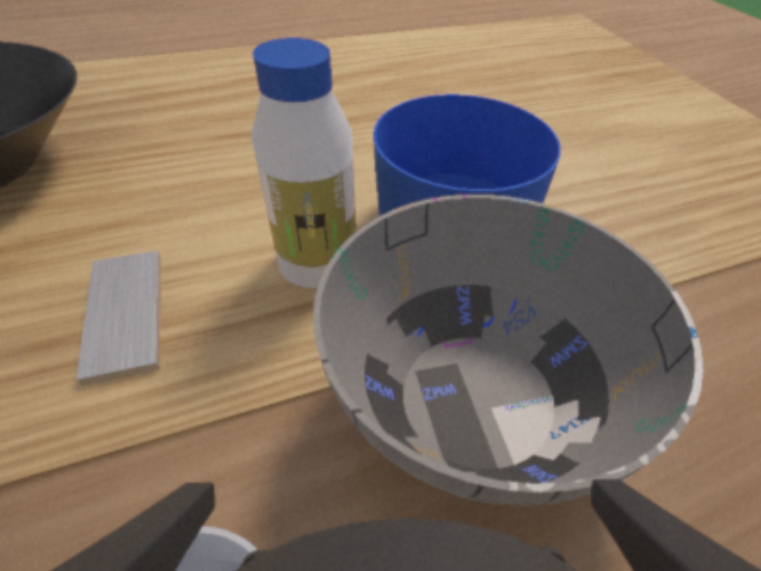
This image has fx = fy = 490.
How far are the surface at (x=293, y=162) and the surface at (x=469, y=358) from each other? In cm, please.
11.6 cm.
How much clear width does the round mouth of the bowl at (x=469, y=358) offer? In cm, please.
12.7 cm.
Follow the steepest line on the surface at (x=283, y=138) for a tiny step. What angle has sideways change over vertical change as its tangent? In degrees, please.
23°.
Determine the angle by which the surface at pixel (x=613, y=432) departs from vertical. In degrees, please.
31°.
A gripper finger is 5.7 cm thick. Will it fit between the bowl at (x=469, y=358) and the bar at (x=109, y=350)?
Yes.
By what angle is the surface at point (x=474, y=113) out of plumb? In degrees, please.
2°.
